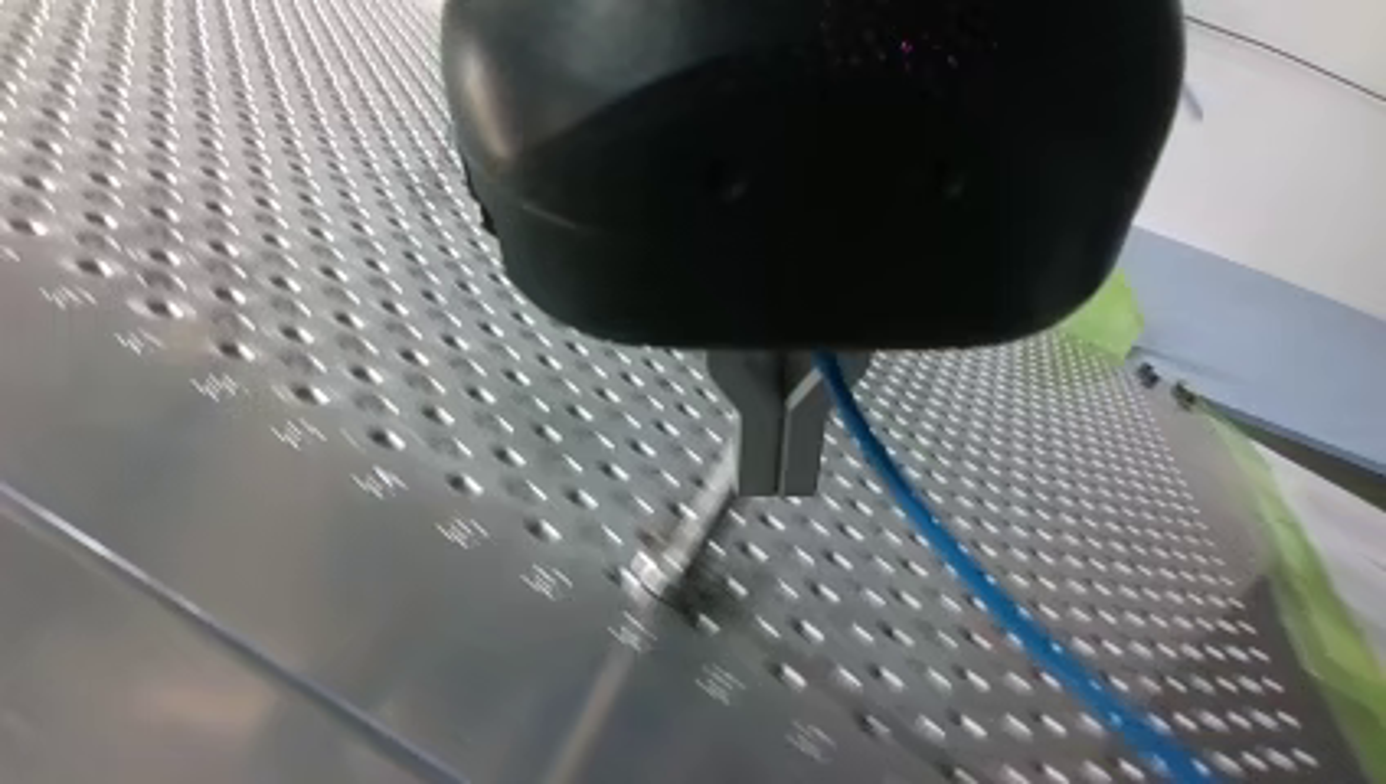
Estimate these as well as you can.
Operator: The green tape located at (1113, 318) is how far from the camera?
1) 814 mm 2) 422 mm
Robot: 1) 814 mm
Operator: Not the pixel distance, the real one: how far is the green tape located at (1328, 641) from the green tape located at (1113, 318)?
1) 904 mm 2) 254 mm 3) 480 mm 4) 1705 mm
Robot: 3) 480 mm
